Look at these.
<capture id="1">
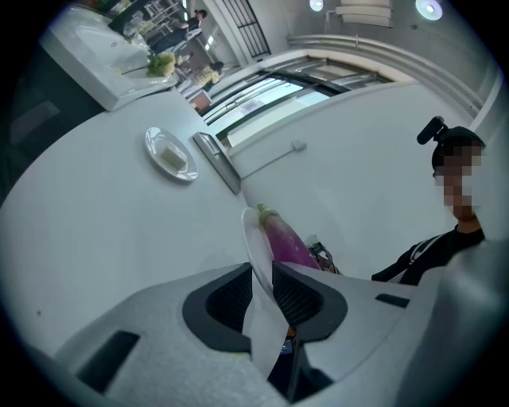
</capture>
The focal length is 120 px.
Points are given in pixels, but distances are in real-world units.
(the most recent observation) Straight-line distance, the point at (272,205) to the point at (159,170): 65.1cm.
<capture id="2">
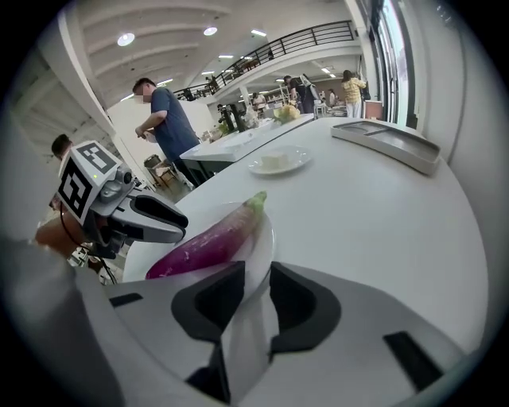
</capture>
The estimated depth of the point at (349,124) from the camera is 33.4cm.
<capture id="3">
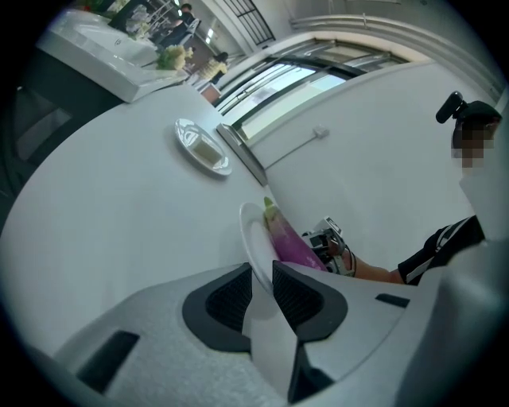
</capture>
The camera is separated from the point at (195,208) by 14.3cm.
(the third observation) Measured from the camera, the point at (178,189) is 13.3cm away.
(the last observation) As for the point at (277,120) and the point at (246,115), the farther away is the point at (246,115).
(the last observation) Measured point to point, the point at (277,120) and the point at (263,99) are 130.6cm apart.
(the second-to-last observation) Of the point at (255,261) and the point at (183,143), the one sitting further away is the point at (183,143).
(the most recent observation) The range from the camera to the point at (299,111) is 86.1cm.
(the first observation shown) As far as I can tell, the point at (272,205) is 77.3cm from the camera.
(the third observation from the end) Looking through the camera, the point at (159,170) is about 18.9cm away.
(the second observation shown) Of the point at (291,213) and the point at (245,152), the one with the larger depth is the point at (245,152).
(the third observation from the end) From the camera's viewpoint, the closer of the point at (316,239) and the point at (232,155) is the point at (316,239).
